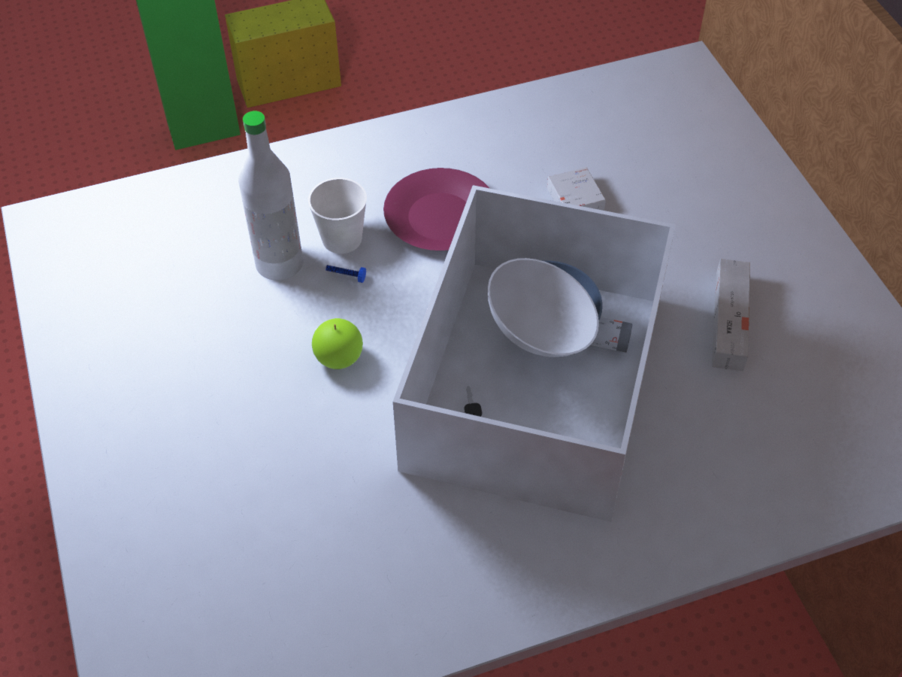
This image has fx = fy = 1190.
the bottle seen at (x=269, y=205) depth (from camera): 1.73 meters
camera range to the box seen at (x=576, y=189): 1.95 meters
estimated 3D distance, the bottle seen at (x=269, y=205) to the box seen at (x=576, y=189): 0.52 meters
